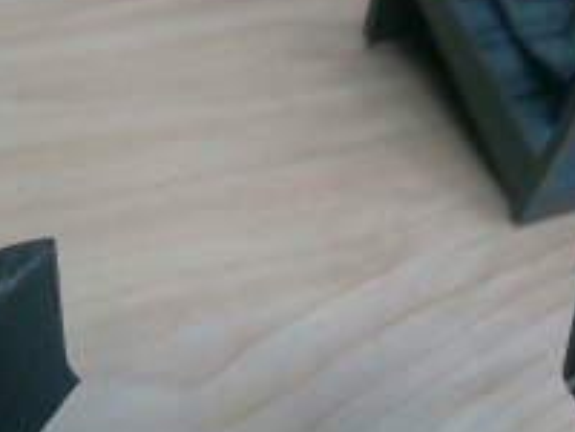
**Question:** Say whether the point at (171, 162) sits closer to the lens than the point at (386, 21) does.
**Answer:** Yes.

**Question:** How far does the point at (156, 303) lie from the point of view of this shot? Give it in cm.
**Answer:** Roughly 14.9 centimetres from the viewpoint.

**Question:** Please report how much more distance separates the camera from the point at (303, 188) than from the point at (332, 332). Give it in cm.
**Answer:** Looks like 3.2 centimetres.

**Question:** Please tell me the depth of the point at (564, 240) as seen from the camera. Give it in cm.
**Answer:** Somewhere near 18.0 centimetres.

**Question:** The point at (340, 303) — depth? Give it in cm.
**Answer:** The camera is 15.6 centimetres from the point at (340, 303).

